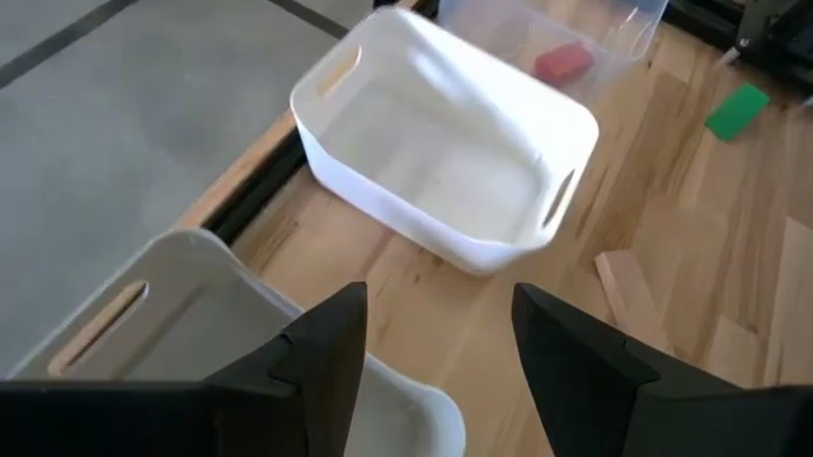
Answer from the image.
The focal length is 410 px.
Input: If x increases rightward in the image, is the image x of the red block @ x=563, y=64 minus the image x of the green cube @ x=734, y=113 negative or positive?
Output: negative
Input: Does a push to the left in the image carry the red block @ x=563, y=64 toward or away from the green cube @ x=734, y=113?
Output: away from
